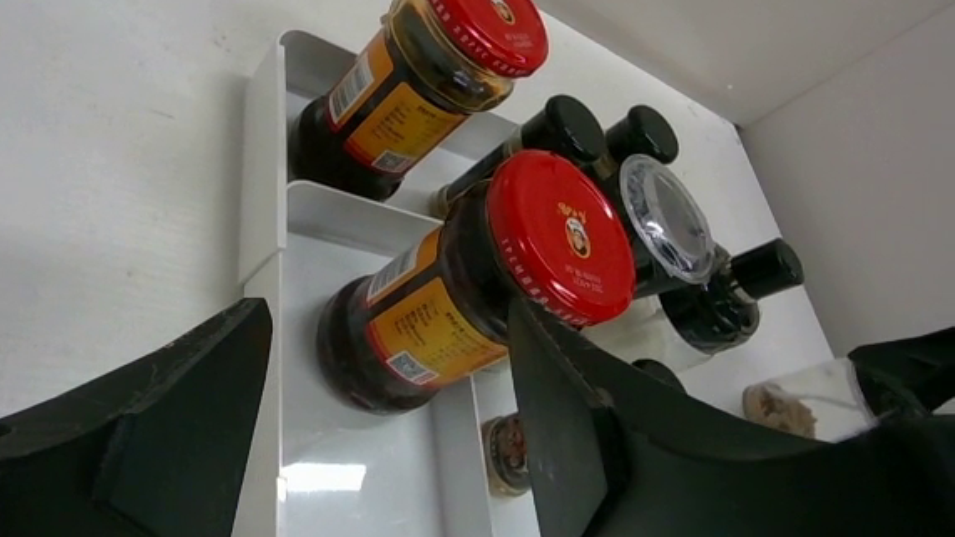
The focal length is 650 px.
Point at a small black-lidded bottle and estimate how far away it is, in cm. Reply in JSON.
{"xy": [562, 129], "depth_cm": 32.5}
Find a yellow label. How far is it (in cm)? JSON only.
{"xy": [425, 340], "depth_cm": 24.9}
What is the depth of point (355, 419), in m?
0.299
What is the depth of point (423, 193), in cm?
40.1
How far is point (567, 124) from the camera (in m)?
0.328
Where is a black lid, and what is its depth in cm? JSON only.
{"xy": [766, 271], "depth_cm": 31.0}
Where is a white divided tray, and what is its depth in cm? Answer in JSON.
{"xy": [370, 527], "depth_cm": 28.0}
